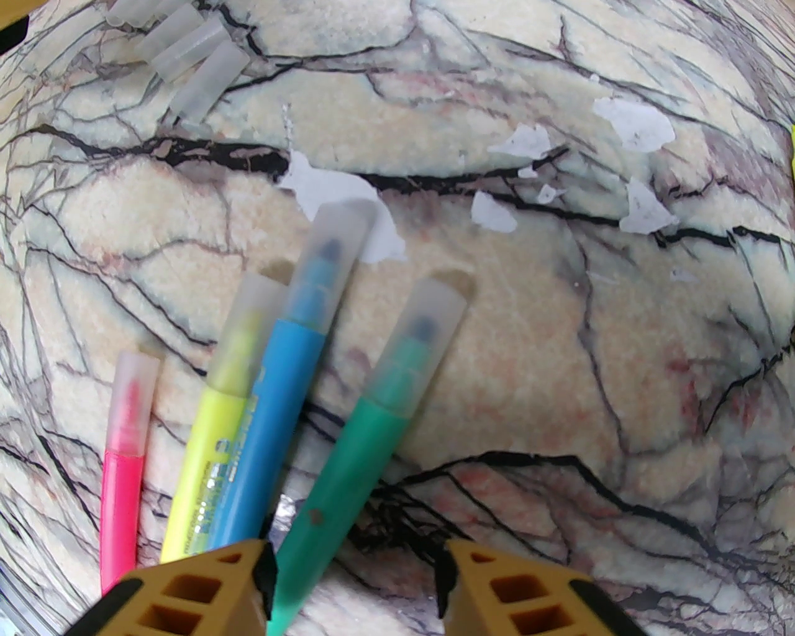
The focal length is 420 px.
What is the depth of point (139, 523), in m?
0.129
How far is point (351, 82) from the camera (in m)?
0.133
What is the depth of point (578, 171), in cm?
11.5
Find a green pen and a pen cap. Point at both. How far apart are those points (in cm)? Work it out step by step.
Green pen: at (426, 325), depth ≈ 11.8 cm
Pen cap: at (136, 369), depth ≈ 12.5 cm
Gap in the image plane ≈ 9.4 cm
Depth gap = 12.5 − 11.8 = 0.7 cm
Straight-line distance = √(gap in the image plane² + depth gap²) = √(9.4² + 0.7²) = 9.4 cm
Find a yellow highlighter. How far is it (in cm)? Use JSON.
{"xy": [233, 369], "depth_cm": 11.4}
